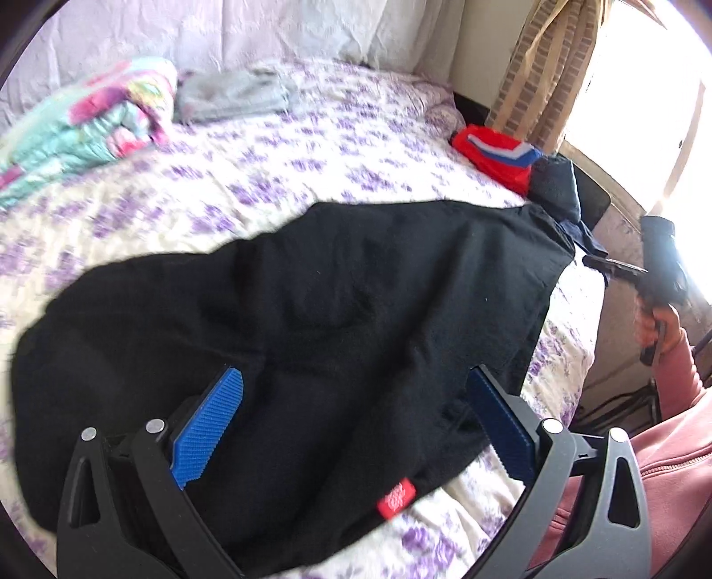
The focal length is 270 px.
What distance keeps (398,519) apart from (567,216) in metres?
0.76

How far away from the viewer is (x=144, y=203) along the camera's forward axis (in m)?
0.19

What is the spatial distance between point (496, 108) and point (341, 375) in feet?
3.37

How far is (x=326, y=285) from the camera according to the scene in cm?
19.3

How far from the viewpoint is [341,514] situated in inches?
3.86

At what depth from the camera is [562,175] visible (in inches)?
19.60

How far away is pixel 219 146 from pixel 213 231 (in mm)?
219

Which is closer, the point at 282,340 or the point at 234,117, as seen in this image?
the point at 282,340

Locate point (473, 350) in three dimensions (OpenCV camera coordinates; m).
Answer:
(0.094, 0.045, 0.196)

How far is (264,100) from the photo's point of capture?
430mm

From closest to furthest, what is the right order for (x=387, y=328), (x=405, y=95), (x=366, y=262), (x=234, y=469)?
1. (x=234, y=469)
2. (x=387, y=328)
3. (x=366, y=262)
4. (x=405, y=95)

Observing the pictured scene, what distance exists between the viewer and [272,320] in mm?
156

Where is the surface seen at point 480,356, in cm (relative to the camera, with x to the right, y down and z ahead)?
(9.9, 5.0, 19.4)

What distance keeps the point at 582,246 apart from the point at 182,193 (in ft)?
2.49

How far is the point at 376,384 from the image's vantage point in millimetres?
156

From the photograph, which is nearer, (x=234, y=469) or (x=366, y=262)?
(x=234, y=469)

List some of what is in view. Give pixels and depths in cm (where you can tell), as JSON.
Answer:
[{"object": "black pants", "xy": [289, 321], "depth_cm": 16.1}, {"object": "colourful quilt", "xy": [89, 129]}, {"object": "red tag", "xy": [395, 497], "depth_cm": 10.9}]

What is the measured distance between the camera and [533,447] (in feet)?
0.18
